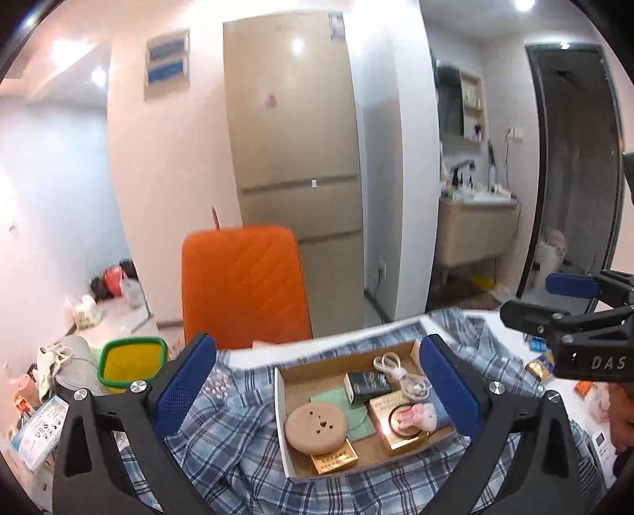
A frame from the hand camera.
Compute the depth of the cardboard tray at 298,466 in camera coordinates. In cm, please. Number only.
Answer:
23.0
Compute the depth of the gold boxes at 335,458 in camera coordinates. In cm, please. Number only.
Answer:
22.2
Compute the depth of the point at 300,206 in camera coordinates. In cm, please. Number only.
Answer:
96.4
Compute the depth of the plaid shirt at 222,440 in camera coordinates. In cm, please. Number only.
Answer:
24.3
